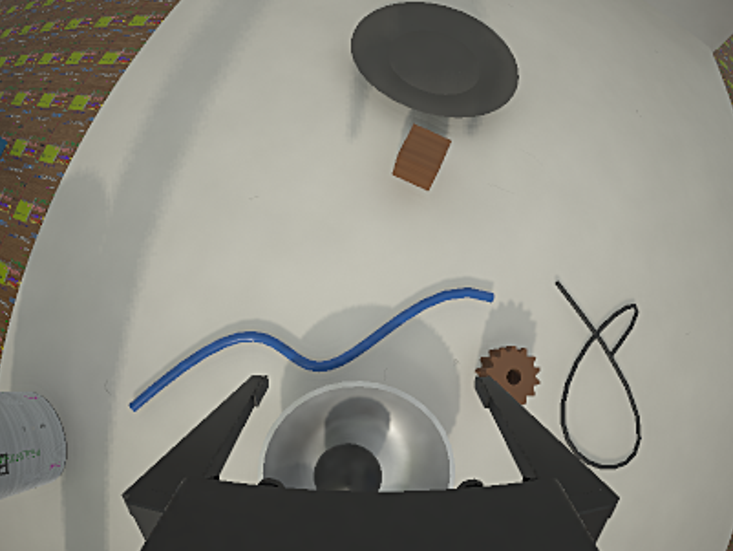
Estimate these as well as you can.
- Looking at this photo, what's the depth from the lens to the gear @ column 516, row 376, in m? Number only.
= 0.231
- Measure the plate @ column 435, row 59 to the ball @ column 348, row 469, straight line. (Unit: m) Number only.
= 0.324
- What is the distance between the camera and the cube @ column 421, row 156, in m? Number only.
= 0.244
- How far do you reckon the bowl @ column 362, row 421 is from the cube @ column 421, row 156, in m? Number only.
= 0.175
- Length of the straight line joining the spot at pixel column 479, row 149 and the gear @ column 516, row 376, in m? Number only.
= 0.174
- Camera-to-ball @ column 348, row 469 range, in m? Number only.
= 0.185
